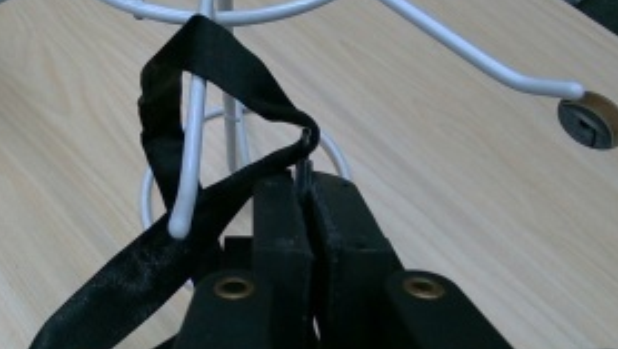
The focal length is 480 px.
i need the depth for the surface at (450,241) 314 mm
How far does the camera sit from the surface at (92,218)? 292 mm
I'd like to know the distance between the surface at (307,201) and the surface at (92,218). 229 mm
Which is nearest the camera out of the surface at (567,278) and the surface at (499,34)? the surface at (567,278)
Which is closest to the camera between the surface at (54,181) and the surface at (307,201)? the surface at (307,201)
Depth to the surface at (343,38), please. 375 mm
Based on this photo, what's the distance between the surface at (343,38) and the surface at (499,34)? 121 mm
